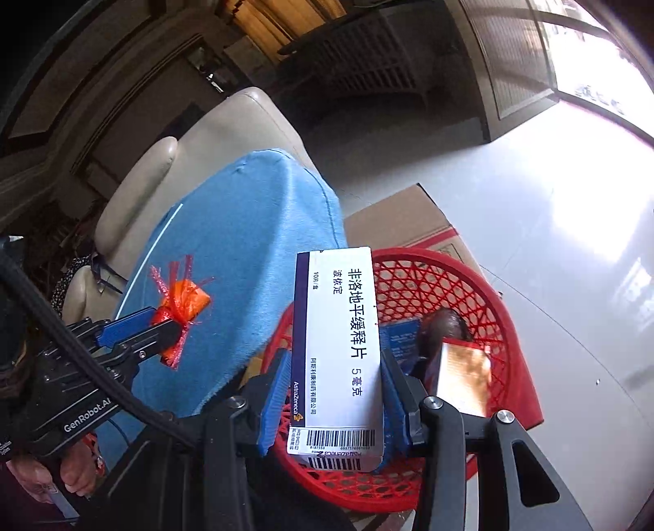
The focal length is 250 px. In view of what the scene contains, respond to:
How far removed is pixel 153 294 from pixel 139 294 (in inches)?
5.61

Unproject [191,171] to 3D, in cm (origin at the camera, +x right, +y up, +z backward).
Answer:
(-49.8, 41.5, -73.3)

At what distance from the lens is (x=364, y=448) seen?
8.8 cm

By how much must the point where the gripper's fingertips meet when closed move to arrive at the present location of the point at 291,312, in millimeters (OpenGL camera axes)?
(-44, 9, -139)

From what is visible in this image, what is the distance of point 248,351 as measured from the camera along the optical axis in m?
0.221

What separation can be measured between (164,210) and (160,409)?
786 mm

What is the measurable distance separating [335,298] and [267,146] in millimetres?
895

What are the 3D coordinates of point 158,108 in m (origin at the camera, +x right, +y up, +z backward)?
(-3.055, 3.170, -2.788)

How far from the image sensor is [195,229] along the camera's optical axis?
47.4 cm

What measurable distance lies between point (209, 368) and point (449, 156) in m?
1.357

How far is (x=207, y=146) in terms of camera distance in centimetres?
70.6

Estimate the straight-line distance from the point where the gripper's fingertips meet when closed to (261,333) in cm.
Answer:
12.2

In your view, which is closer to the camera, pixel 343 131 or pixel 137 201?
pixel 137 201

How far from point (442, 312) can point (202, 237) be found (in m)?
0.413

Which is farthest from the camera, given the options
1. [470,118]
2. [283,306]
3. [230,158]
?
[470,118]

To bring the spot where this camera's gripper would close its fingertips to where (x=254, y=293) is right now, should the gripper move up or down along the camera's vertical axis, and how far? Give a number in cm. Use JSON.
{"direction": "up", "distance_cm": 3.1}

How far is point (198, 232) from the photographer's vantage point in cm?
45.0

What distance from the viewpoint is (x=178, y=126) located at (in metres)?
3.205

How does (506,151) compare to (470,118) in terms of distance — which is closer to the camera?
(506,151)

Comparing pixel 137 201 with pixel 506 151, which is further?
pixel 506 151

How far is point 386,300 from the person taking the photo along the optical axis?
0.975ft

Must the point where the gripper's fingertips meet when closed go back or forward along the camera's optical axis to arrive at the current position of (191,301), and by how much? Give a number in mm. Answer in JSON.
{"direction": "forward", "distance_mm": 43}

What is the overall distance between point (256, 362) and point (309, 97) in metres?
2.779

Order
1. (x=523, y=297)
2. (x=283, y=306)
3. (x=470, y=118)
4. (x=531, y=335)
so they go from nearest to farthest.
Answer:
1. (x=283, y=306)
2. (x=531, y=335)
3. (x=523, y=297)
4. (x=470, y=118)

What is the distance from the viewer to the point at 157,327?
0.136m

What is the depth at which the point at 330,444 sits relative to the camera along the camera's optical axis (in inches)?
3.63

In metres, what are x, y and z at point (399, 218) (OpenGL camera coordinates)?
(0.125, 0.126, -0.438)
